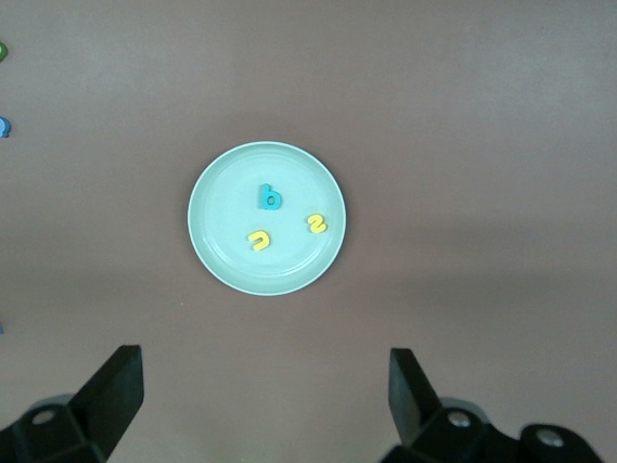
How wide should I open the fingers to get around the blue plate?
About 19.9 cm
Find the depth of the blue plate.
About 53.7 cm
